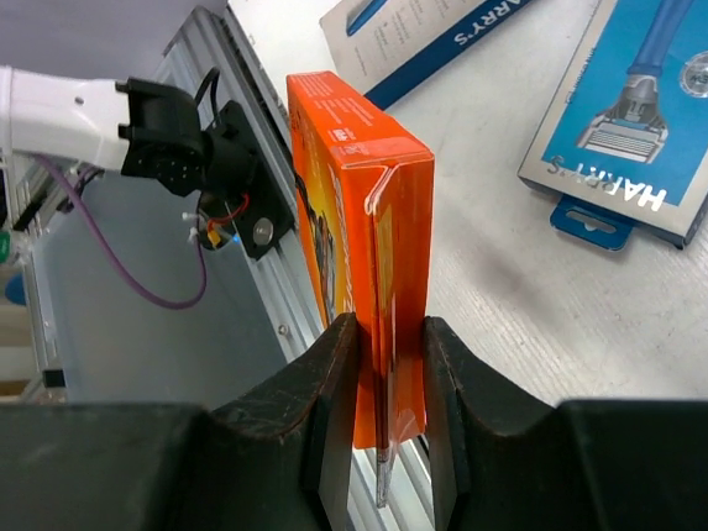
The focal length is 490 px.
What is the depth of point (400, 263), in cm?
12.9
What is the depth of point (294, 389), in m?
0.086
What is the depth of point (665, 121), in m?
0.290
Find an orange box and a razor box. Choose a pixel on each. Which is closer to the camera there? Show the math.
Orange box: at (363, 171), depth: about 11.7 cm
Razor box: at (680, 56), depth: about 29.1 cm
Compare the depths: 11.7 < 29.1
Closer: orange box
